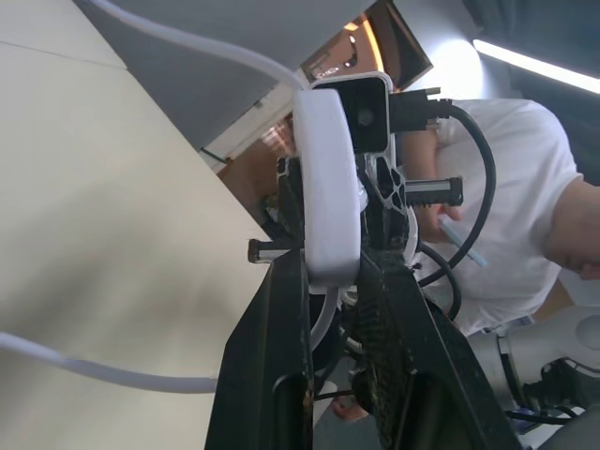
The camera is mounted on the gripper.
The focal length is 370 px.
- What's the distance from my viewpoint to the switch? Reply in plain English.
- Somewhere near 8.9 cm.
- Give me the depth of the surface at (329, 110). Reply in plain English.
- About 9.6 cm.
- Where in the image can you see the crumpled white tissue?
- I'd need a view that shows the crumpled white tissue, and this one doesn't.
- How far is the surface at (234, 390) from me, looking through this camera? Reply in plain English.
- About 6.0 cm from the camera.
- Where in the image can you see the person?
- (525, 187)
